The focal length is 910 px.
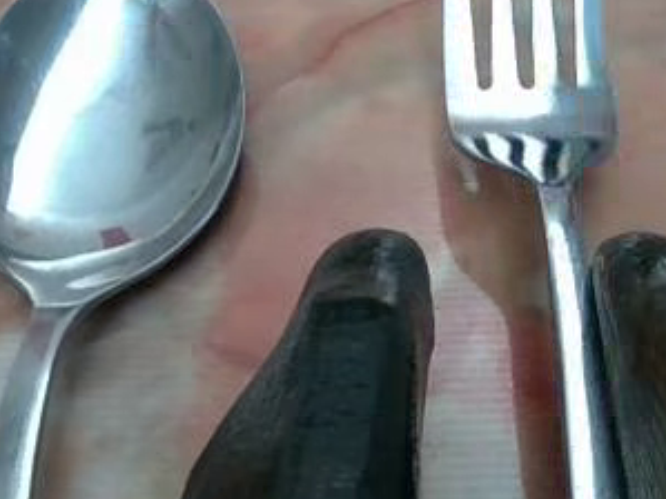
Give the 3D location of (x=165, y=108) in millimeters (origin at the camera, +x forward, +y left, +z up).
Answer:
(125, 23, 20)

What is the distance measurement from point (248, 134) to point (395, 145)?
2.4 cm

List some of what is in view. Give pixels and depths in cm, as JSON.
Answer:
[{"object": "fork", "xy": [555, 223], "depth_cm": 12.4}]

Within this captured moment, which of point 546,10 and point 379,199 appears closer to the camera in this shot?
point 379,199

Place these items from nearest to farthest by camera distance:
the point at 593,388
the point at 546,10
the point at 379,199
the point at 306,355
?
the point at 306,355
the point at 593,388
the point at 379,199
the point at 546,10

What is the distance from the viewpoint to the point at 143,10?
133 millimetres

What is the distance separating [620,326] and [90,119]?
7.5 cm

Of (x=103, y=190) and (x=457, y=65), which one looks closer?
(x=103, y=190)

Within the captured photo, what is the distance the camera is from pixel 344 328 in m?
0.086

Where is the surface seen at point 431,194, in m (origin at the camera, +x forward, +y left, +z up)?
(0.132, -0.014, 0.008)

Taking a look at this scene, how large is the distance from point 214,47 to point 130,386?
5.3cm

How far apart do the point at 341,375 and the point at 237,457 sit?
0.036ft

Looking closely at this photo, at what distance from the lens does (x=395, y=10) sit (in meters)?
0.168

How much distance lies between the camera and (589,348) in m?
0.111

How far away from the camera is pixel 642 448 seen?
0.093 metres

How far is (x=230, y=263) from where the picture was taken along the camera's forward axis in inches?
4.88

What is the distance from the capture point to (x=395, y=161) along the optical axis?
0.137 metres

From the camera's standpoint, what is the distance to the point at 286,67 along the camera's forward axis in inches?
6.16
